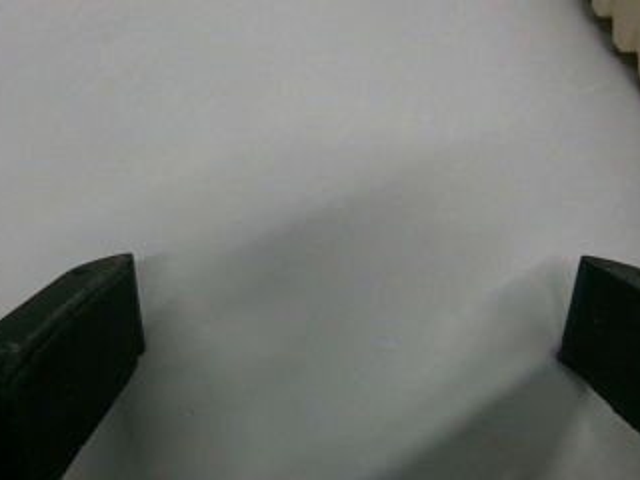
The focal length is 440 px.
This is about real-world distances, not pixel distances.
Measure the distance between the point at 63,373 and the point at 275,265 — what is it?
0.057 metres

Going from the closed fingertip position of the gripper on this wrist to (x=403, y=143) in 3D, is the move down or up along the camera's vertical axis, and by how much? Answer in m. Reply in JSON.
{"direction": "up", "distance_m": 0.036}

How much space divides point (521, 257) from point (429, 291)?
2.6 centimetres

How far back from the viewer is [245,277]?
10.9 centimetres

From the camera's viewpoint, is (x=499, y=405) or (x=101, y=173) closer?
(x=499, y=405)

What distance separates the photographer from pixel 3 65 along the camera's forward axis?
0.448ft

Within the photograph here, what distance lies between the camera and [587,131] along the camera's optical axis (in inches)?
5.07

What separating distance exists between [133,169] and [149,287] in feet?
0.118

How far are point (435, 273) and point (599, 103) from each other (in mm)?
79

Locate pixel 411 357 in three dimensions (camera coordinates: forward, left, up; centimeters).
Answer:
(10.2, -2.1, -2.7)

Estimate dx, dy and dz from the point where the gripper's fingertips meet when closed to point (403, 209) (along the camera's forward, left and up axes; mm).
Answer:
(4, -14, 16)

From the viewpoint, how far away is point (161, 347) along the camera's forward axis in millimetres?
101

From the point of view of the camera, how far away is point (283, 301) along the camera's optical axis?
4.21 inches

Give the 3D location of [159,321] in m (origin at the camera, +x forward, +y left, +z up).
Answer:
(0.104, 0.039, -0.020)

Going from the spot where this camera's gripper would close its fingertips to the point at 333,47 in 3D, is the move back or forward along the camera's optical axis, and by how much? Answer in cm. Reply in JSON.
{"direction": "forward", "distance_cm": 2.7}

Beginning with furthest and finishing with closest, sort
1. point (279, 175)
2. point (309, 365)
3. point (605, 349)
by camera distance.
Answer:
1. point (279, 175)
2. point (309, 365)
3. point (605, 349)

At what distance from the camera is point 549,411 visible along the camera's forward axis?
90 millimetres

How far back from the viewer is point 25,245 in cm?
11.2

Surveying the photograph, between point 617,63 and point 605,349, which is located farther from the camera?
point 617,63

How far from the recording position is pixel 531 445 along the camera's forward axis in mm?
93

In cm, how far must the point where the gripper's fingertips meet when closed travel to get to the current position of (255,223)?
2.8

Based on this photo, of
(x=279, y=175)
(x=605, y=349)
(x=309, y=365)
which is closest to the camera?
(x=605, y=349)

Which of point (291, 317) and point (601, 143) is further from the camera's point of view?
point (601, 143)

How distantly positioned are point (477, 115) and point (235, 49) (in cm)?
7.9

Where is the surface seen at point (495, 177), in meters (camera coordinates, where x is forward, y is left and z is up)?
(0.122, -0.049, 0.018)

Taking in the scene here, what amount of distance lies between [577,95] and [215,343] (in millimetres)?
129

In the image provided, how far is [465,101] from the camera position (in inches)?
5.21
